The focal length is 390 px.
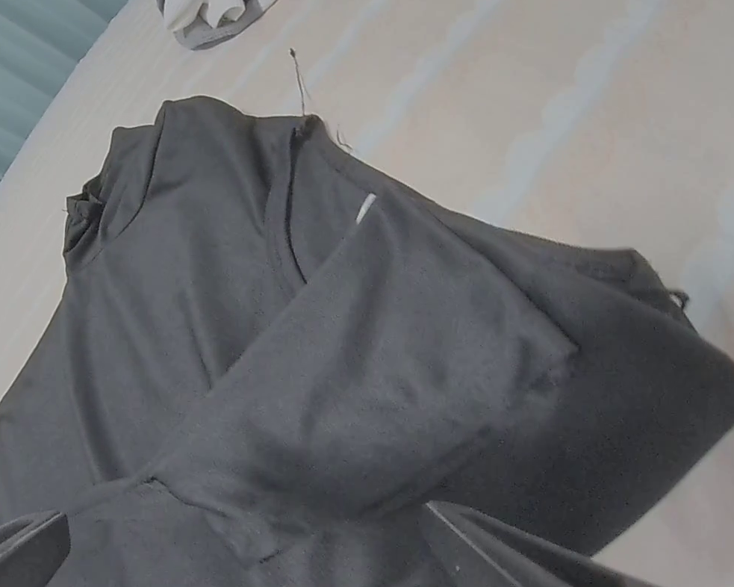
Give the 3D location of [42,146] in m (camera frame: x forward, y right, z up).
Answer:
(0.625, -0.685, 0.351)

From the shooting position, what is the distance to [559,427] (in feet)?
0.364

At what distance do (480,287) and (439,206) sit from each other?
0.042 m

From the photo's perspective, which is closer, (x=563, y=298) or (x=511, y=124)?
(x=563, y=298)

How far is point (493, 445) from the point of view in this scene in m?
0.116

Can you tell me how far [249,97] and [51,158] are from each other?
1.790 feet

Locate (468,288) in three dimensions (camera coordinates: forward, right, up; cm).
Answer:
(13.9, 3.5, 0.2)

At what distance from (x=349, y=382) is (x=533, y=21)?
7.71 inches

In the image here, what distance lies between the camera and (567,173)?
0.475 feet

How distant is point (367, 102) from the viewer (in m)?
0.205

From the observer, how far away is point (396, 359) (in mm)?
141

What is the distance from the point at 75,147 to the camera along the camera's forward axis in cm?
44.8

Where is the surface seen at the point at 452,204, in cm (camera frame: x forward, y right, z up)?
(16.2, 3.5, 3.6)

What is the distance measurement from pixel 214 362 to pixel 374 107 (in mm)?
156

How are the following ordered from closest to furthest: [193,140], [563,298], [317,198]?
[563,298]
[317,198]
[193,140]

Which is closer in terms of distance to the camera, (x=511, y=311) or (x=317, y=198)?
(x=511, y=311)

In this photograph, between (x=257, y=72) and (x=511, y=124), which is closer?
(x=511, y=124)

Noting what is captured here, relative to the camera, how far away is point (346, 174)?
189mm

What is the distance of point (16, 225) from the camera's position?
19.27 inches

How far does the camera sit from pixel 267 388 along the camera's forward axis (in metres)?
0.151

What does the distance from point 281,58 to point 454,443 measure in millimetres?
274

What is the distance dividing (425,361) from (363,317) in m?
0.031

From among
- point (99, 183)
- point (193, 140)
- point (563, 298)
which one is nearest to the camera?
point (563, 298)
